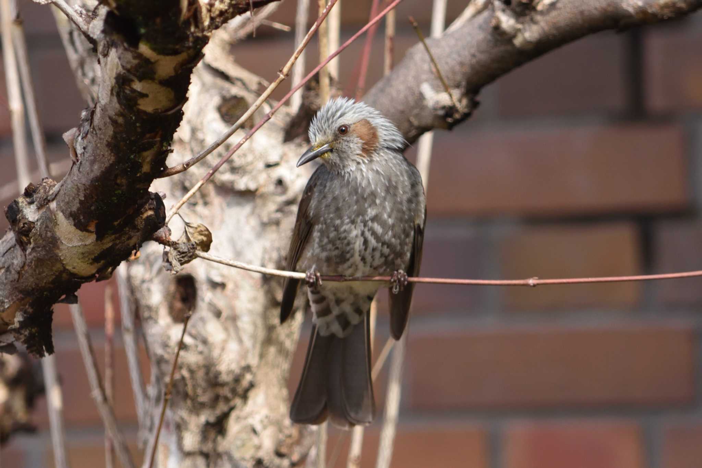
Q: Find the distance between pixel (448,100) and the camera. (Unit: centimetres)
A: 67.8 centimetres.
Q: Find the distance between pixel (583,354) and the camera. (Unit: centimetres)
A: 94.6 centimetres.
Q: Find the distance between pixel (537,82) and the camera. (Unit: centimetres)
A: 95.1 centimetres.
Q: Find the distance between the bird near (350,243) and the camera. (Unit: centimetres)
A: 77.5 centimetres.
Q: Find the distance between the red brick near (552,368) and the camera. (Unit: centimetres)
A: 94.8 centimetres.
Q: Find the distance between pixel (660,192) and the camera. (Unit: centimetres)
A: 93.1 centimetres.
